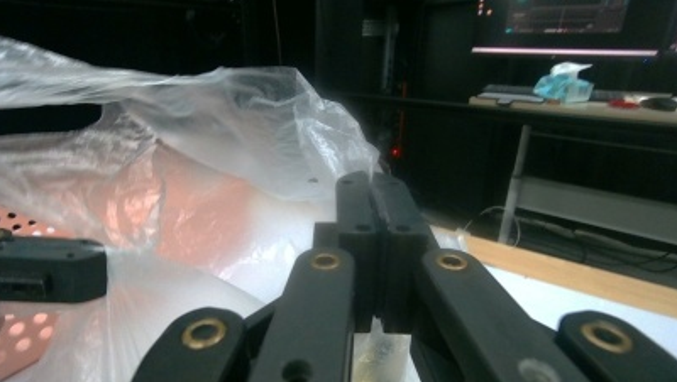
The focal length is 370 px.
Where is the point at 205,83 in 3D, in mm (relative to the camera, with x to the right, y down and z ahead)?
(-64, -52, 177)

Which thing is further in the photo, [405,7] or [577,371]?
[405,7]

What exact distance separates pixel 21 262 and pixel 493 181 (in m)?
1.744

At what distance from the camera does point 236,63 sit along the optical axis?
1.421 metres

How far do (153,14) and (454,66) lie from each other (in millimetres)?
1332

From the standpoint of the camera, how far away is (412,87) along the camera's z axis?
6.550ft

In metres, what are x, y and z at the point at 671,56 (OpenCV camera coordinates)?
(1.046, -0.424, 1.155)

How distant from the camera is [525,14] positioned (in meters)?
1.337

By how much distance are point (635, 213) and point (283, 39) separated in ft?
4.995

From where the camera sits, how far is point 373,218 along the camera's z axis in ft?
0.287

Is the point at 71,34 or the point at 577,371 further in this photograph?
the point at 71,34

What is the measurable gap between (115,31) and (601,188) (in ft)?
5.947

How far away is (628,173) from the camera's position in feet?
4.597

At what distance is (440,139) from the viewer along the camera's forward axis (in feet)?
6.121

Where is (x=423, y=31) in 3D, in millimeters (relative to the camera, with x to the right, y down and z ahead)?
(435, -815, 1872)

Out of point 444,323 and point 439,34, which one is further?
point 439,34

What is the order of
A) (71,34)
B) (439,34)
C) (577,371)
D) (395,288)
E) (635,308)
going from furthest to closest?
(439,34), (71,34), (635,308), (395,288), (577,371)

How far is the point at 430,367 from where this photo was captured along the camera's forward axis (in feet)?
0.229

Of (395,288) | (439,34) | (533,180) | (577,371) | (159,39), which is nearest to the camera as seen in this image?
(577,371)

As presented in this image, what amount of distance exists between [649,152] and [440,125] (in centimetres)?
82.8

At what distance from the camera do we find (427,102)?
3.576ft

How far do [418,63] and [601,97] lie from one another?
932 millimetres

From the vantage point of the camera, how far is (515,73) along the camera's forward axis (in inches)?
63.82
